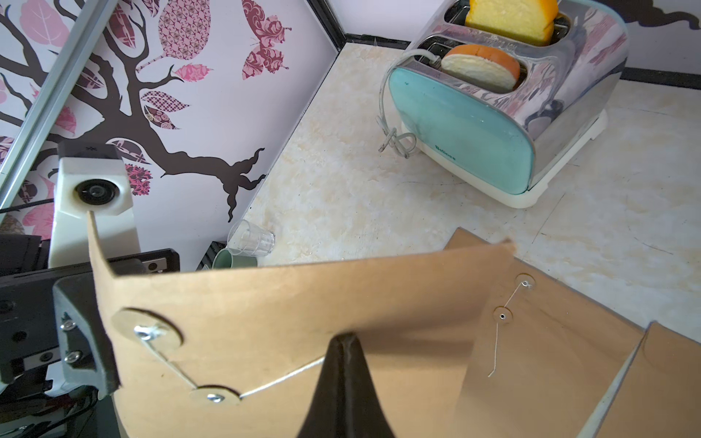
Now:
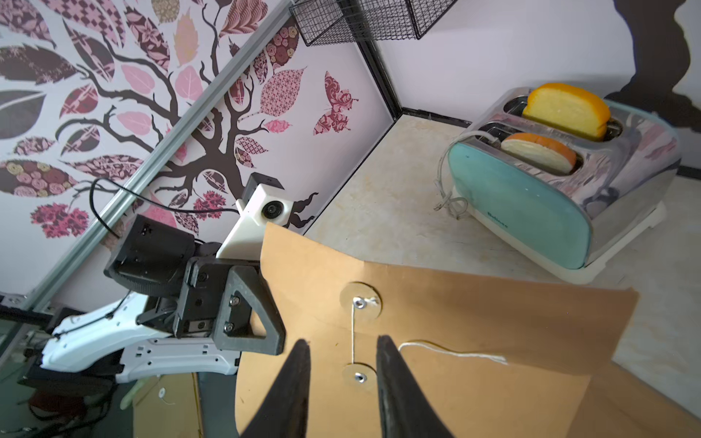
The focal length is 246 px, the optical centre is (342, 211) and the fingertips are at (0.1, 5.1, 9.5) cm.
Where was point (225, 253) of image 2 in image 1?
[56, 261]
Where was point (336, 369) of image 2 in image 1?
[184, 396]
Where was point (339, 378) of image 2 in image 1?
[193, 402]
